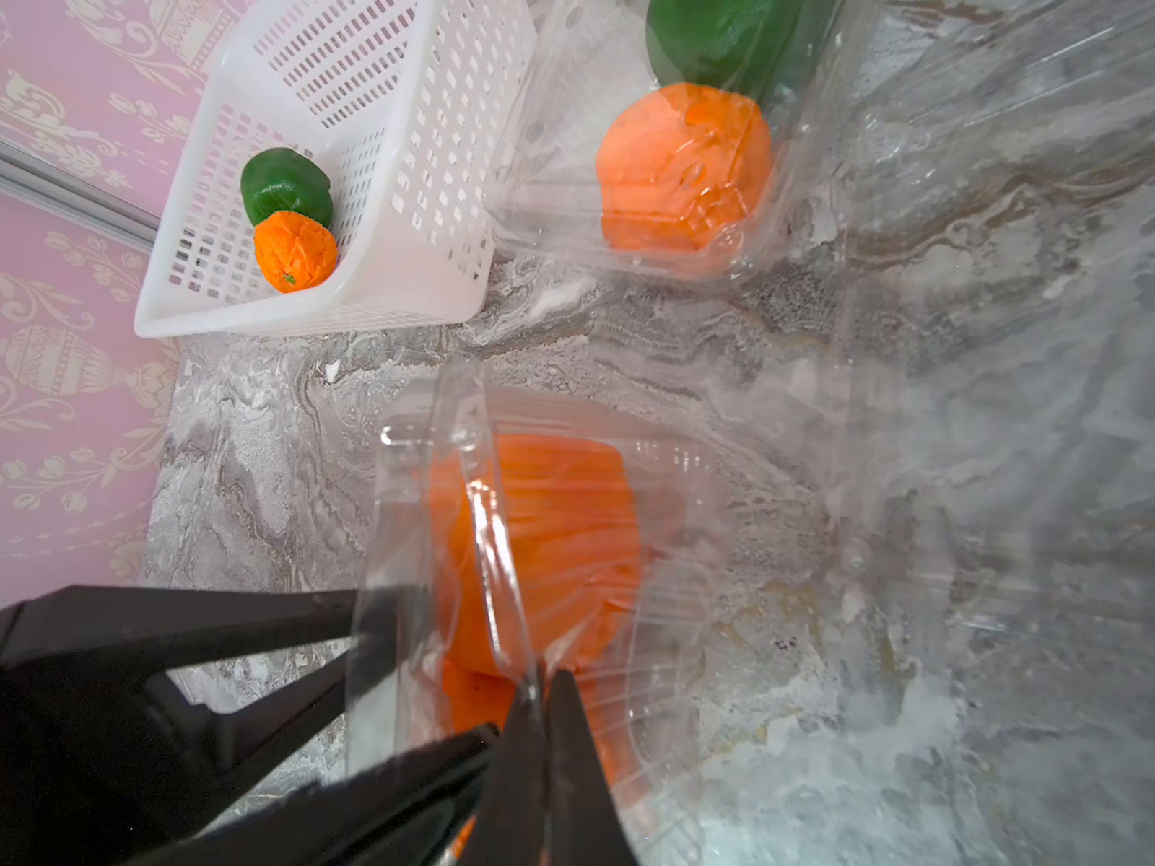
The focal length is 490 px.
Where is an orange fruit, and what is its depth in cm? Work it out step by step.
Location: (294, 245)
Edges: (257, 261), (333, 236)
Size in the image = √((333 − 257)² + (261 − 236)²) = 80 px
Real size ≈ 6.2 cm
Depth = focal length × real size ÷ size in the image = 490 × 6.2 ÷ 80 = 38.0 cm
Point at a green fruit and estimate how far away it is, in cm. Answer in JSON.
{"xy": [284, 182], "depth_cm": 40.3}
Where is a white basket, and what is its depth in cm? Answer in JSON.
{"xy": [380, 85], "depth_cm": 41.3}
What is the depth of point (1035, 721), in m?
0.133
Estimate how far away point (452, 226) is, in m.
0.258
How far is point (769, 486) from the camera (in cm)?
18.6
